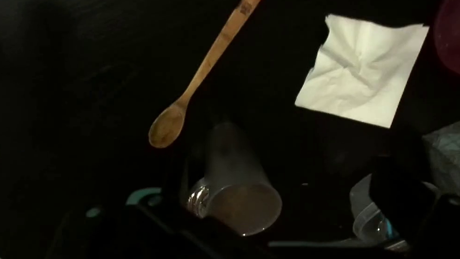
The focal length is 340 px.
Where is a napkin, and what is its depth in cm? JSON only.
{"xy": [358, 75], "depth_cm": 52.7}
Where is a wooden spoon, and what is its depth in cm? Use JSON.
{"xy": [168, 124], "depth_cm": 55.8}
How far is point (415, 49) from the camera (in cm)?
51.8
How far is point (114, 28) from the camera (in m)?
0.470
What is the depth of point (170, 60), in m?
0.501
